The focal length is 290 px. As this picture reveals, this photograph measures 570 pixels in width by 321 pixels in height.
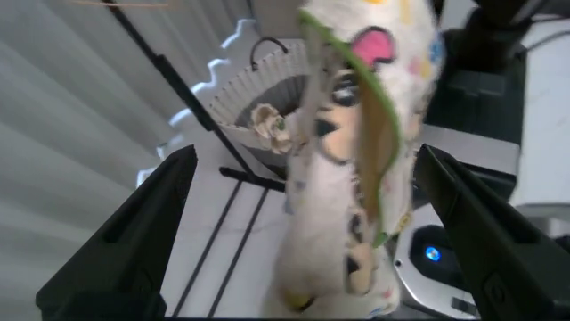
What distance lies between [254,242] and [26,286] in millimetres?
881

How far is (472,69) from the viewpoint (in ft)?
1.522

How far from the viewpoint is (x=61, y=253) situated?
1.182 metres

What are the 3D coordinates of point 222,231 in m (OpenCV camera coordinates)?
(-0.257, 0.299, 1.243)

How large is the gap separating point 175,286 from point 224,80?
44.84 inches

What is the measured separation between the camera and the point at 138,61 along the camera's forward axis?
127.4cm

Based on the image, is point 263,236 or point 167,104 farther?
point 167,104

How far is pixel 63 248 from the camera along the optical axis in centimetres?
118.7

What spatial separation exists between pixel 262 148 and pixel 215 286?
0.589m

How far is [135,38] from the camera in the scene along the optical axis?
65.5cm

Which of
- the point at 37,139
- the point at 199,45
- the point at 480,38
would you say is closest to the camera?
the point at 480,38

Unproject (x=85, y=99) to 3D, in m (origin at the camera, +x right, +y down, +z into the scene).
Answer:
(-0.762, -0.241, 1.110)

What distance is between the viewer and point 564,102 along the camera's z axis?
115.8 cm

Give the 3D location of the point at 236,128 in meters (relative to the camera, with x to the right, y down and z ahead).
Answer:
(-0.144, -0.103, 0.913)

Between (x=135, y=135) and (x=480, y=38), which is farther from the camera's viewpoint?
(x=135, y=135)

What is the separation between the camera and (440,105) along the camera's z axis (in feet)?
1.449

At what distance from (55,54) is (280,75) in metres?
0.789

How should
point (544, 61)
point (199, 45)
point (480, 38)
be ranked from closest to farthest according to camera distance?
1. point (480, 38)
2. point (544, 61)
3. point (199, 45)

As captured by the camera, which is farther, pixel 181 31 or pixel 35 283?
pixel 181 31

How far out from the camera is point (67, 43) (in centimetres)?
101.1

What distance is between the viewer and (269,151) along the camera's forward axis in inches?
39.48

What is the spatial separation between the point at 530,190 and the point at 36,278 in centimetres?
188.3

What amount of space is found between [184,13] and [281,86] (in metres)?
0.714
